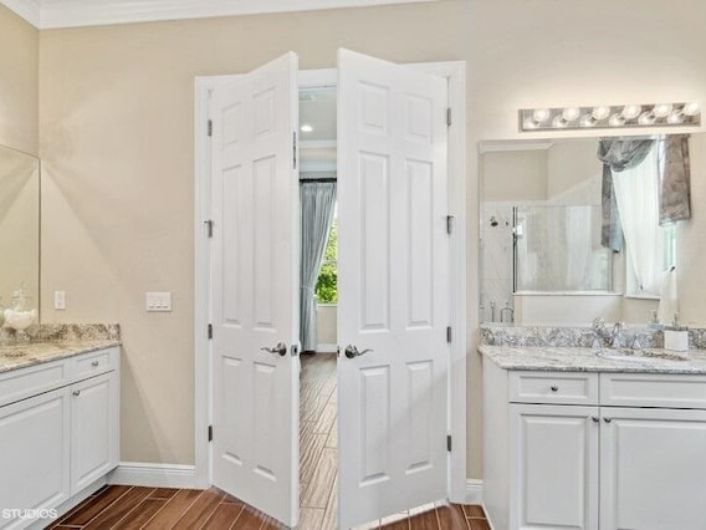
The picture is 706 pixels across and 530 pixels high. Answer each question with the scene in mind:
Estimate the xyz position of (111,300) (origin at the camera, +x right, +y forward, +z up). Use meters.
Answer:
(-1.55, 2.82, -0.23)

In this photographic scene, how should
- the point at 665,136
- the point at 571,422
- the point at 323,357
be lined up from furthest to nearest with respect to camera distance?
the point at 323,357
the point at 665,136
the point at 571,422

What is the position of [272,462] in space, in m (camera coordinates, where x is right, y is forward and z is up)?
(-0.42, 2.32, -1.03)

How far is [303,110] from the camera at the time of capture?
188 inches

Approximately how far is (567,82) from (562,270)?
108cm

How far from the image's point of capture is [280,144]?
2.28 m

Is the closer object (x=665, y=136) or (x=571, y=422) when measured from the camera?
(x=571, y=422)

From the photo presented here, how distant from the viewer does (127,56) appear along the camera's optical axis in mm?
2831

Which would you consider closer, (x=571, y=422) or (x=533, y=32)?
(x=571, y=422)

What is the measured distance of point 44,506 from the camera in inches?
86.7

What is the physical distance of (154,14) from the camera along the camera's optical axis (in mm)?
2789

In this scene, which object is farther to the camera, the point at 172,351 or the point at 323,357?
the point at 323,357

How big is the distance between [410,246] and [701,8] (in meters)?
2.10

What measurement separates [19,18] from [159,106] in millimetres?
1016

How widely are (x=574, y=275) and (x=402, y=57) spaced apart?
63.8 inches

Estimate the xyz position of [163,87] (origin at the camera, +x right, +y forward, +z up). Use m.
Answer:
(-1.20, 2.81, 1.12)

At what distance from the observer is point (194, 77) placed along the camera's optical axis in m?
2.78

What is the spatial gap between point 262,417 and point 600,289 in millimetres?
2015

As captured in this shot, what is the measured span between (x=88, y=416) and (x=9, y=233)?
3.96 feet

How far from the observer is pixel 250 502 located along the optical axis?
2.45 metres

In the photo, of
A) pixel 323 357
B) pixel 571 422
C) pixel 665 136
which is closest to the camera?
pixel 571 422

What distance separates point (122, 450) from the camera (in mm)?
2811

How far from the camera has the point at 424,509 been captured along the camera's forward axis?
250 cm
